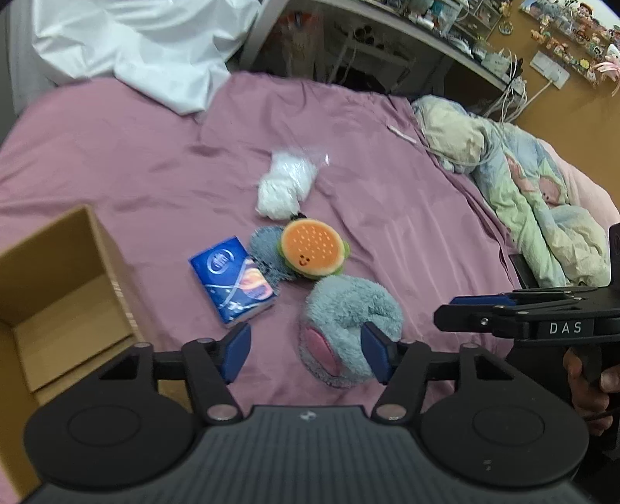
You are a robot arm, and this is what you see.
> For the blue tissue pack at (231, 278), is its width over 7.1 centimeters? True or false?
False.
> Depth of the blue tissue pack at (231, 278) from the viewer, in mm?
252 millimeters.
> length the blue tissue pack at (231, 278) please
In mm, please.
74 millimeters.
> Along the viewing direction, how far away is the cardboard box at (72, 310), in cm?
20.4 centimeters.
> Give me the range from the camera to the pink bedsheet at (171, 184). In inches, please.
12.3 inches.
